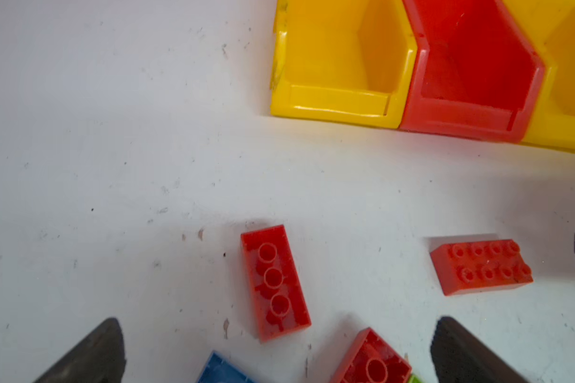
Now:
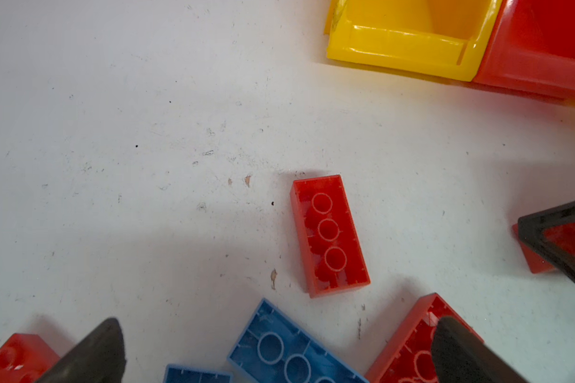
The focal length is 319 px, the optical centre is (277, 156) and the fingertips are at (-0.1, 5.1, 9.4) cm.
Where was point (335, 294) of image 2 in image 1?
[282, 337]
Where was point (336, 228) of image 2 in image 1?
[280, 275]
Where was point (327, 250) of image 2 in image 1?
[272, 297]
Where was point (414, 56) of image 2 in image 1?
[346, 109]
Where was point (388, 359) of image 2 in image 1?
out of view
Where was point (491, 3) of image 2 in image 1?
[406, 63]
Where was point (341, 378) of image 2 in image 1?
out of view
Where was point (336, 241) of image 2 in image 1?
[281, 287]
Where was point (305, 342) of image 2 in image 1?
out of view
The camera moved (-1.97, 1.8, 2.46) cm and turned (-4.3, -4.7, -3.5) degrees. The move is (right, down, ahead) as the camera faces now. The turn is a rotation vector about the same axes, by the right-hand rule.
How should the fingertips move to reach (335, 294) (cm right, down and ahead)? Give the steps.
In image 1: (282, 337)
Lens distortion: small
Without the rotation = (282, 337) rotated by (4.3, 4.7, 3.5) degrees = (298, 308)
Shift in x = 298 - 335 = -37 px
Pixels from centre = 298 - 277 = 21 px
Depth = (focal length × move right - pixels from centre × move ahead) / shift = (319 × (-1.97) - 21 × 2.46) / (-37) = (-628.43 - 51.66) / (-37) = -680.09 / (-37) = 18.4 cm
Right of the camera ≈ 3.3 cm
Down from the camera ≈ 7.4 cm
Offset = (right, down, depth) - fingertips = (3.3, 7.4, 18.4) - (-0.1, 5.1, 9.4) = (3.4, 2.3, 9.0) cm
Would the fingertips close on that exact spot? no
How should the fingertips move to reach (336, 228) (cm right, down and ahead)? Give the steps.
In image 1: (280, 275)
Lens distortion: small
Without the rotation = (280, 275) rotated by (4.3, 4.7, 3.5) degrees = (299, 250)
Shift in x = 299 - 336 = -37 px
Pixels from centre = 299 - 277 = 22 px
Depth = (focal length × move right - pixels from centre × move ahead) / shift = (319 × (-1.97) - 22 × 2.46) / (-37) = (-628.43 - 54.12) / (-37) = -682.55 / (-37) = 18.4 cm
Right of the camera ≈ 3.4 cm
Down from the camera ≈ 3.9 cm
Offset = (right, down, depth) - fingertips = (3.4, 3.9, 18.4) - (-0.1, 5.1, 9.4) = (3.5, -1.2, 9.0) cm
Would the fingertips close on that exact spot? no
